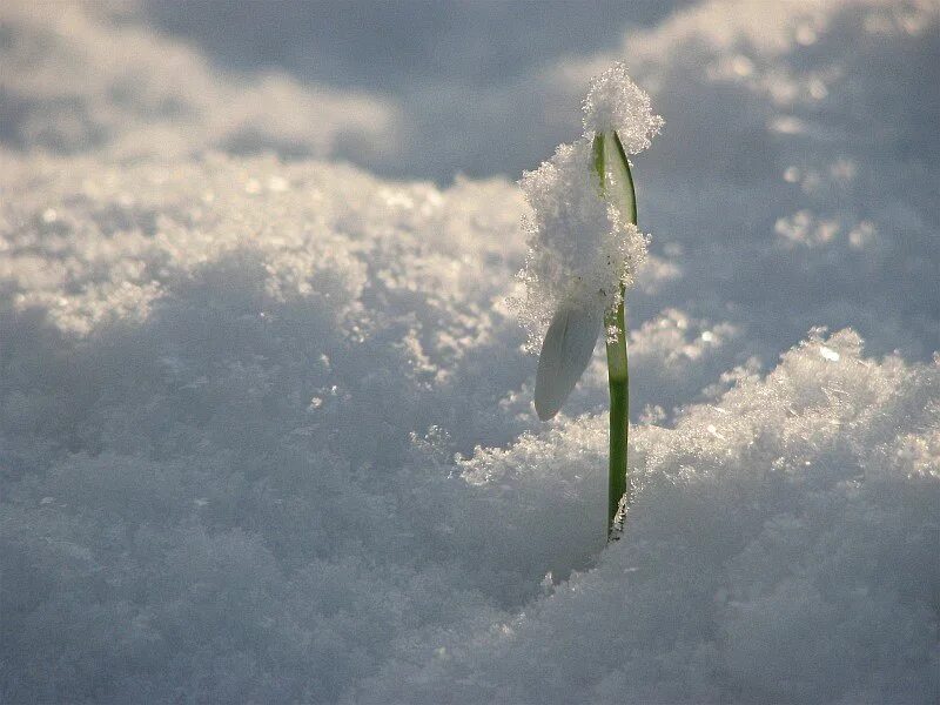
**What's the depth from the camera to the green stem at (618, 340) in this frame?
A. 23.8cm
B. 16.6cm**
A.

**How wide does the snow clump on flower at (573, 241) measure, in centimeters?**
1.8cm

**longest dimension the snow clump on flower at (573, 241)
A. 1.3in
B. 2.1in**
A.

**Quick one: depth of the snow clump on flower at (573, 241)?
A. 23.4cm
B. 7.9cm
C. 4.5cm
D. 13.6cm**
A.

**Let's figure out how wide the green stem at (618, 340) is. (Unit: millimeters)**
3mm

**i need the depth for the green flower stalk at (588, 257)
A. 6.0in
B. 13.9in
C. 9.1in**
C.

